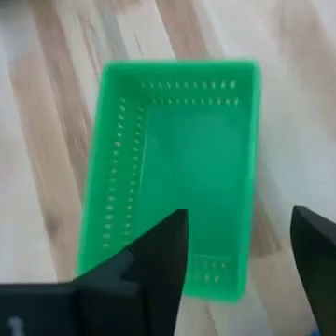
Left or right of the claw is the green basket near [174, 159]?
Left.
Along the approach direction, how far is the green basket near [174, 159] past the fingertips? A rough figure will do.
15 cm.
